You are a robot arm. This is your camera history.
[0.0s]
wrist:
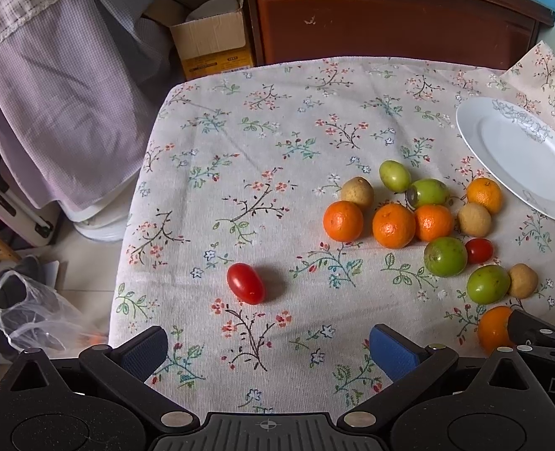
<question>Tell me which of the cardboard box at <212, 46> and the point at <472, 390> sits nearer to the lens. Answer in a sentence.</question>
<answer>It's the point at <472, 390>.</answer>
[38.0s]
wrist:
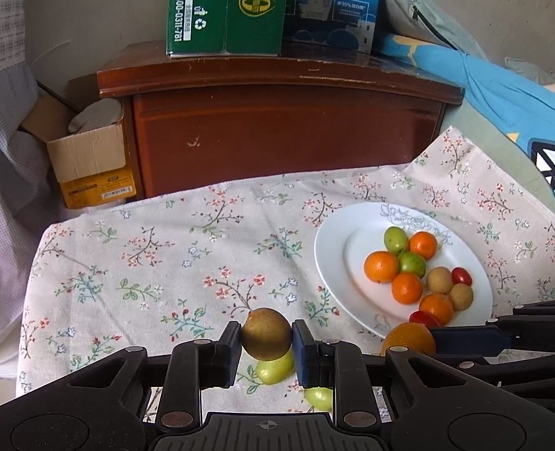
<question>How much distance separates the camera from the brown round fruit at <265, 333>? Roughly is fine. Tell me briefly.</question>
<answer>13 cm, roughly.</answer>
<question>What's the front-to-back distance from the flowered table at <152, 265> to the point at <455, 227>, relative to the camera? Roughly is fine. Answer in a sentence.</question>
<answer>Depth difference is 9 cm.</answer>
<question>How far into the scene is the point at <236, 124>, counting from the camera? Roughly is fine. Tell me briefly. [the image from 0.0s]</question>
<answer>Around 33 cm.</answer>
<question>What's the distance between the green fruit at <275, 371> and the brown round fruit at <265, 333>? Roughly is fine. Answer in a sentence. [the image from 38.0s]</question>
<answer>They're about 8 cm apart.</answer>
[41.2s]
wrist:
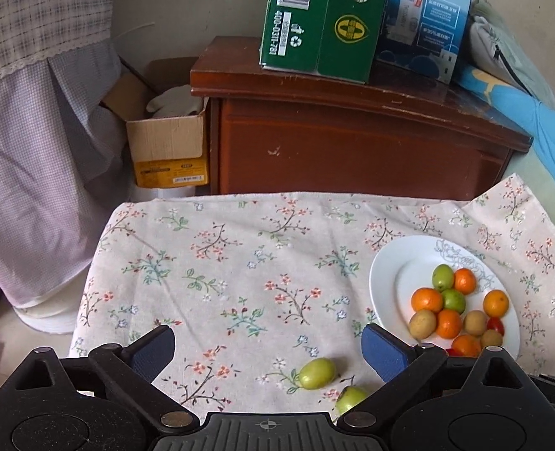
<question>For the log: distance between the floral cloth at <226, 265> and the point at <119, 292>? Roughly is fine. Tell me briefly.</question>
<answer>approx 11 cm</answer>
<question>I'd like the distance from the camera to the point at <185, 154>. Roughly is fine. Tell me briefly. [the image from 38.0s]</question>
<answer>Roughly 34 cm from the viewpoint.</answer>
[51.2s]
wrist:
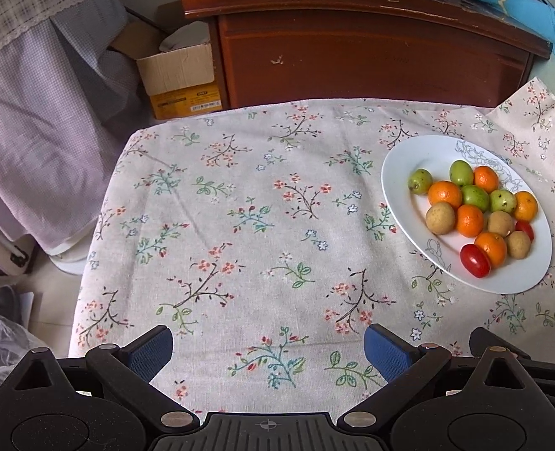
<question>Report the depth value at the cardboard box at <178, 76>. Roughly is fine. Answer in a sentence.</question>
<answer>It's roughly 45 cm from the lens.</answer>
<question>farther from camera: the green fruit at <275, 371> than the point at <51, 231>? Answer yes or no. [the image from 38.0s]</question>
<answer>No</answer>
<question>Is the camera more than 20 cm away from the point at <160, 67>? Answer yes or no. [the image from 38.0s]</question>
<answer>Yes</answer>
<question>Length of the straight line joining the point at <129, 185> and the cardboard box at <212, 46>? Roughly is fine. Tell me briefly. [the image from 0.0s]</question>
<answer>Estimated: 31 cm.</answer>
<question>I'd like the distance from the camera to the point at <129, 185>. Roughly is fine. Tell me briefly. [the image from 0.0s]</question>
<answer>Depth: 57 cm.</answer>
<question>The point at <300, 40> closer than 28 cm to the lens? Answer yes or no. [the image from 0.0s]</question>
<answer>No</answer>
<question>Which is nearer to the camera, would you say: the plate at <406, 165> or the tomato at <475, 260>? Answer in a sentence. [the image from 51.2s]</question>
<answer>The tomato is closer.</answer>
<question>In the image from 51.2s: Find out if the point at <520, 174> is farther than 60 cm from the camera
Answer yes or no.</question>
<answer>No</answer>
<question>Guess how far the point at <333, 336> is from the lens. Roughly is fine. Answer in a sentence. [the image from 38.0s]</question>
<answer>I'd say 24 cm.</answer>
